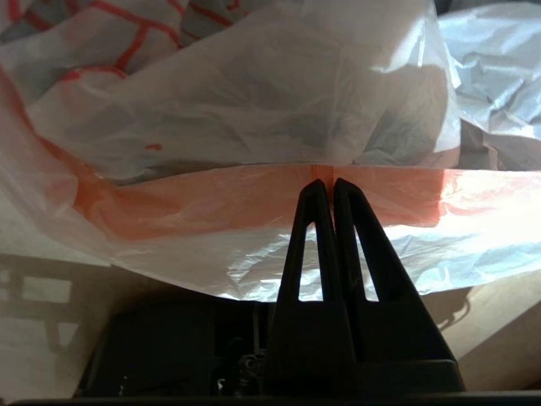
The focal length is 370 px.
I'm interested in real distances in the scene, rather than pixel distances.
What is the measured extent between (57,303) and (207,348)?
0.329m

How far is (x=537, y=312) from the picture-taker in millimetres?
777

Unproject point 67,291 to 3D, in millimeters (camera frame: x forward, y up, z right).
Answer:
(637, -149, -339)

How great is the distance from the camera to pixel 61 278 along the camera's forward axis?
612 millimetres

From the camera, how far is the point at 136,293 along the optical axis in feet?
2.127

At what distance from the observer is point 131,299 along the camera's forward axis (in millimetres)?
661

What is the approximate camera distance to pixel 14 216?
51.5cm

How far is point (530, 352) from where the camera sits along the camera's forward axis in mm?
914

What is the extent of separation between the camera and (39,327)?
711 millimetres

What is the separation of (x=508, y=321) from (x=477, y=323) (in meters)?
0.075

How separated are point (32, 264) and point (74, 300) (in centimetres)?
10.7

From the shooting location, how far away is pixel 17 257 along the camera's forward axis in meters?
0.572

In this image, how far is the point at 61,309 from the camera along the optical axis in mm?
673

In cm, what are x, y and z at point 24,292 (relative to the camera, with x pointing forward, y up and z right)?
(63.3, -14.9, -40.6)

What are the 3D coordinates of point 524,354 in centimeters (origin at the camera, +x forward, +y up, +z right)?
(91.8, -40.4, 67.3)

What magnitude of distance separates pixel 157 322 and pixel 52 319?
0.847ft
